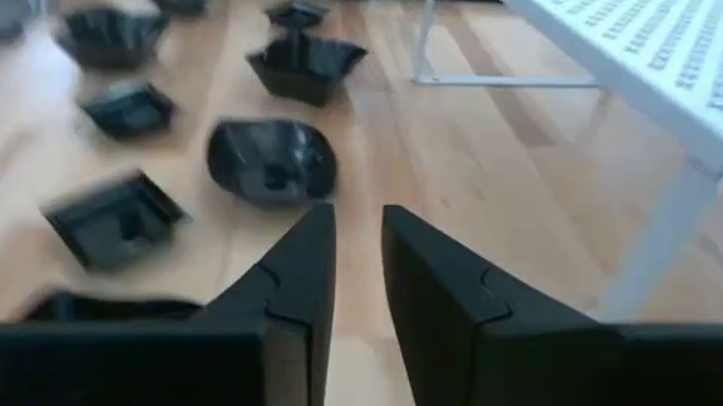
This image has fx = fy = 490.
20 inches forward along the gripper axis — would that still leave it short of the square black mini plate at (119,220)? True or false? false
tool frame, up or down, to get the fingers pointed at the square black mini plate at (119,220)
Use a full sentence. In the gripper's own frame, pointing straight at the square black mini plate at (119,220) requires the gripper to move down.
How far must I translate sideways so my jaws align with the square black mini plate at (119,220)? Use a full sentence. The sideways correction needed to align the end effector with the square black mini plate at (119,220) is 12.6 centimeters to the left.
